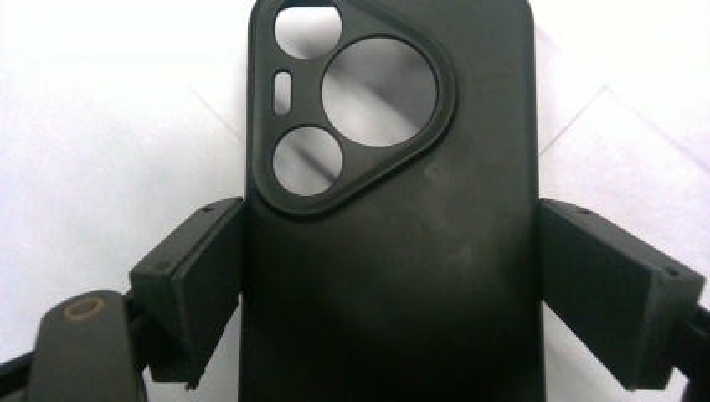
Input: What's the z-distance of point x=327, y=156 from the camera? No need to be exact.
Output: About 12 centimetres
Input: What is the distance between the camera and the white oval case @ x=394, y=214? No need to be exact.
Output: Not visible
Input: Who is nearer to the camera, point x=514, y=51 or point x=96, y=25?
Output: Point x=514, y=51
